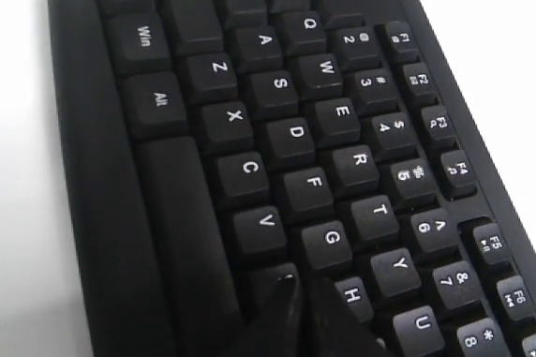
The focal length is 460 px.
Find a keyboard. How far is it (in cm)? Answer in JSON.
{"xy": [255, 142], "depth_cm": 15.4}
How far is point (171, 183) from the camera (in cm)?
14.0
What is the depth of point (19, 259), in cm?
13.8
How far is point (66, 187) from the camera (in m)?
0.15
